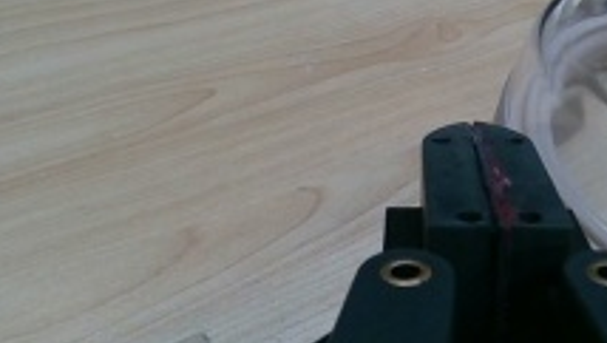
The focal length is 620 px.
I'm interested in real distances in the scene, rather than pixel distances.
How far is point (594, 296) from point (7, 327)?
170mm

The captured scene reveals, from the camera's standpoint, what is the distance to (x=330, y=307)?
0.186 metres

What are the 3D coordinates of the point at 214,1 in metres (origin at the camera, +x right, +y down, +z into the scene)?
(-0.039, -0.077, 0.285)

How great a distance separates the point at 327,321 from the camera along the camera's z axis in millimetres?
182

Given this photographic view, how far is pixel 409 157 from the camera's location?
8.72 inches

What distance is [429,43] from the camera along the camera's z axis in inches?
10.30

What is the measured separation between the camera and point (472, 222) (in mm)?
83

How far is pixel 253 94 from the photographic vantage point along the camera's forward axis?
24.5cm

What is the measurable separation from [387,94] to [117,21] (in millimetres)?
121

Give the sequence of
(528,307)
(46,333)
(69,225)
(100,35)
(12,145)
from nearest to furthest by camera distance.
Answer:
(528,307) < (46,333) < (69,225) < (12,145) < (100,35)

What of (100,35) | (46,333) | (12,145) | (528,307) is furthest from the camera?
(100,35)

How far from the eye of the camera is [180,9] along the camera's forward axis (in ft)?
0.921

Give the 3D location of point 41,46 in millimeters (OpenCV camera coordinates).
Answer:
(-103, -51, 267)

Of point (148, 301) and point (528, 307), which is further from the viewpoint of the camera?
point (148, 301)

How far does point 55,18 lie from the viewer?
0.278 meters

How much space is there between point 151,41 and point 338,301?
14.3cm

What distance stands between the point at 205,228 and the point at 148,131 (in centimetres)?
5.0

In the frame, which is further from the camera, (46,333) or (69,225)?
(69,225)

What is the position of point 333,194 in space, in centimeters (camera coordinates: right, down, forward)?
(1.1, 0.8, 21.2)

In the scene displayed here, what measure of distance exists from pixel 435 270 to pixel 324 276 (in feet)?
0.404

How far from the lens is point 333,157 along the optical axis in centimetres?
22.3

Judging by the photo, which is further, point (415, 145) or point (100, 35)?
point (100, 35)

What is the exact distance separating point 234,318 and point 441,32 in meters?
0.154
